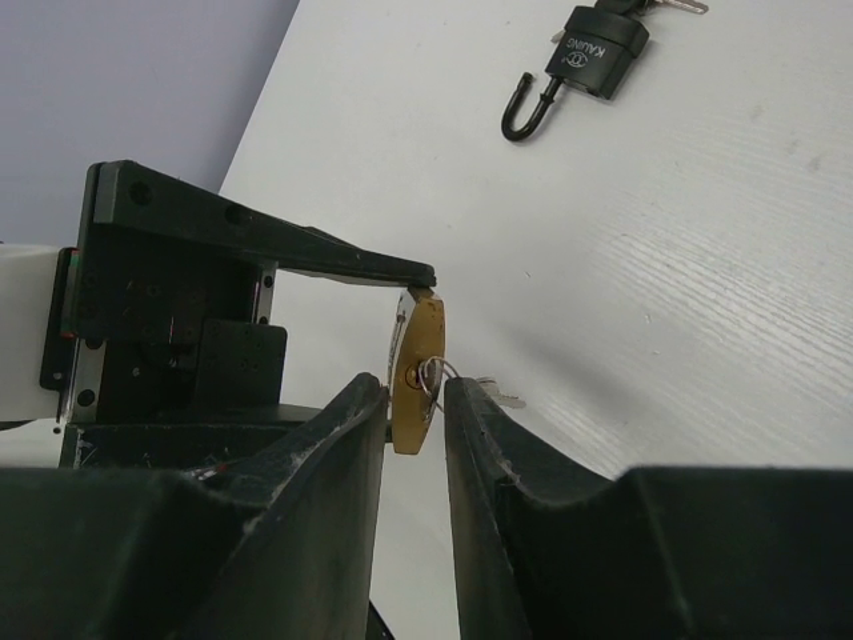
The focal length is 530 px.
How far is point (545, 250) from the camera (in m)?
0.382
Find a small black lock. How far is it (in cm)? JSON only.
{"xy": [600, 46], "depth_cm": 34.8}
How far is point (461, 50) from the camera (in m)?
0.468
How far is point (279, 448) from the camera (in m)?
0.087
